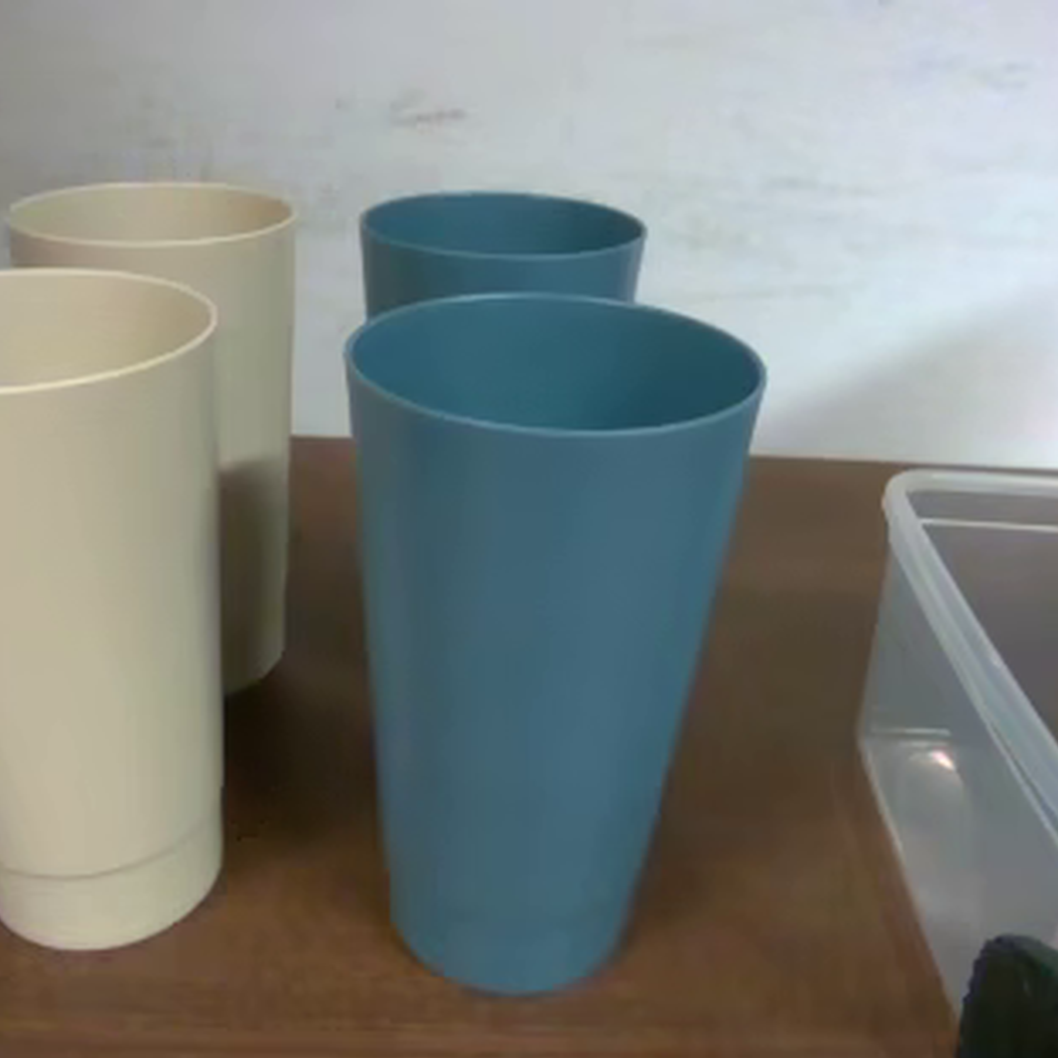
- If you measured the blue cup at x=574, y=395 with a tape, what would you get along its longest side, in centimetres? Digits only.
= 17.9
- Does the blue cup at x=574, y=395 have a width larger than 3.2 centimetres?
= Yes
